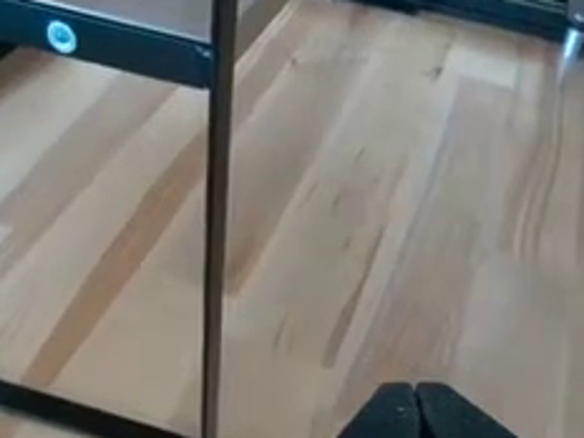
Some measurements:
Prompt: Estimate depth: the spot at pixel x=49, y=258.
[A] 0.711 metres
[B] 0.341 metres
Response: B

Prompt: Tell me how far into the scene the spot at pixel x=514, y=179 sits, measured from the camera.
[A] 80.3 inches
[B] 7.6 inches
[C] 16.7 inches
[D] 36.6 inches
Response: C

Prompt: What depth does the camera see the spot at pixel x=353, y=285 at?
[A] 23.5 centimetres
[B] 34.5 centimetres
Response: B

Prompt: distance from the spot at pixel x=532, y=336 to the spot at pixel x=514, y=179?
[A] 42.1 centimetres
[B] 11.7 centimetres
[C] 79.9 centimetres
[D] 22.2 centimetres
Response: B

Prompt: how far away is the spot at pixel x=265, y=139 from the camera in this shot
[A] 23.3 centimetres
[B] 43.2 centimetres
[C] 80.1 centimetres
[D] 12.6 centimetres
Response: B

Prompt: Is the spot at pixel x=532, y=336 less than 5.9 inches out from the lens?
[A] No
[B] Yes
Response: A

